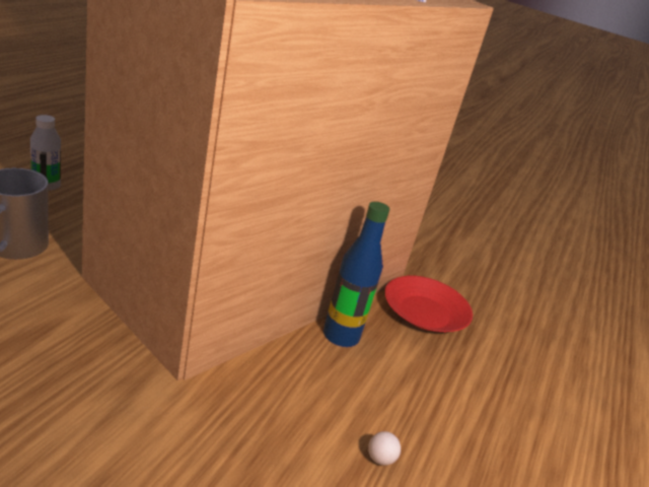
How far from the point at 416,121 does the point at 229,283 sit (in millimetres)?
359

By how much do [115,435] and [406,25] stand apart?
1.988ft

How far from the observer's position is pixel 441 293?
112.3 cm

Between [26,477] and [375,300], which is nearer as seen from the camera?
[26,477]

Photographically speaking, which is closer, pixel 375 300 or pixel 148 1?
pixel 148 1

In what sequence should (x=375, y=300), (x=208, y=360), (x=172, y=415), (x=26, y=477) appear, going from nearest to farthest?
(x=26, y=477) → (x=172, y=415) → (x=208, y=360) → (x=375, y=300)

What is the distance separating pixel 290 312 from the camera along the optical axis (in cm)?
93.7

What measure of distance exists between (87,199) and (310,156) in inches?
13.28

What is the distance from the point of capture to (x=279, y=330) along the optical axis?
0.940 metres

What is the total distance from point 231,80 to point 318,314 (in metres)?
0.466

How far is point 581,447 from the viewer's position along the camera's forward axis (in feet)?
2.912

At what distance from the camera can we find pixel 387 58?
2.596 ft

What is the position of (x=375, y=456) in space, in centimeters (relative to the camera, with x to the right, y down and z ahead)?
(6.2, 25.9, 76.9)

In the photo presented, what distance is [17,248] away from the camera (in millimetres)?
963

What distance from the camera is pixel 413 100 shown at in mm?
880

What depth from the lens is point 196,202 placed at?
0.700 metres

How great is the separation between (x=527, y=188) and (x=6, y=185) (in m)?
1.247

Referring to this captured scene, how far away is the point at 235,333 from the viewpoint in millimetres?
864

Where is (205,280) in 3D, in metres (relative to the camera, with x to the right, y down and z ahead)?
(-0.144, 0.045, 0.761)

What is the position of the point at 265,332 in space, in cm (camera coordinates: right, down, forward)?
(-8.6, 12.9, 91.5)

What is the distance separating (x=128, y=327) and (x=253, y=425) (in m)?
0.241

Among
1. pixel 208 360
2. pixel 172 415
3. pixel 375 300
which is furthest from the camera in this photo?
pixel 375 300
